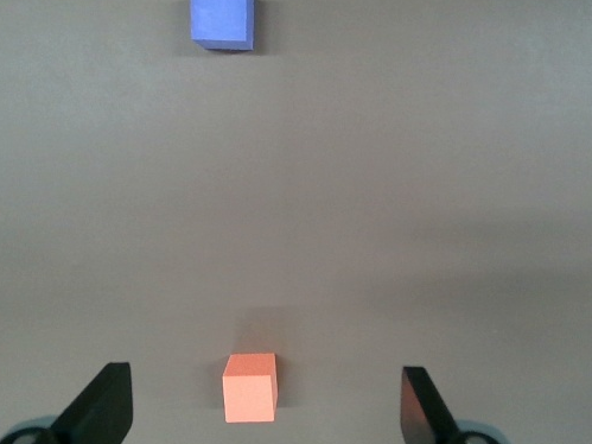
Tell me which of the point at [139, 197] and the point at [215, 25] sits nearer to the lens.
Answer: The point at [215, 25].
Depth reading at the point at [343, 423]? Roughly is fine.
Answer: Approx. 64 centimetres.
Please determine how far apart the point at [123, 305] and the point at [478, 329] are. Roughly is fine.
Answer: Approx. 47 centimetres.
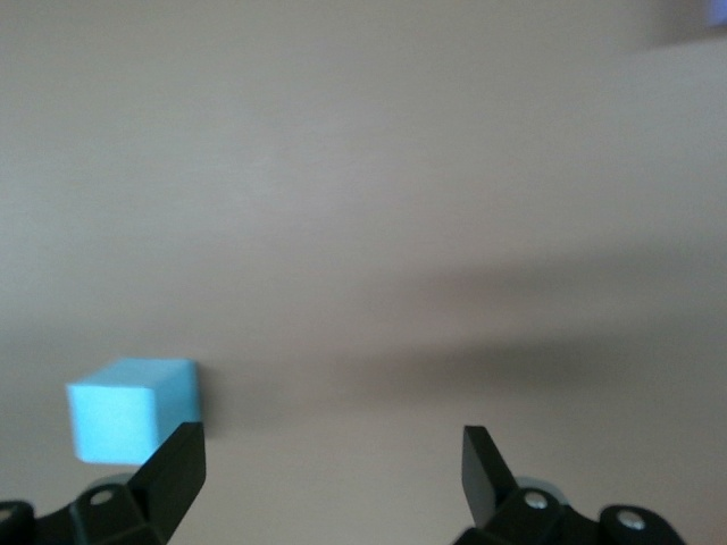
Depth reading at the point at [451, 335]? Roughly is fine.
Answer: Approx. 33 centimetres.
Please determine how far apart the point at [353, 186] and the point at [627, 212] are. Roughly is fine.
Answer: Approx. 20 centimetres.
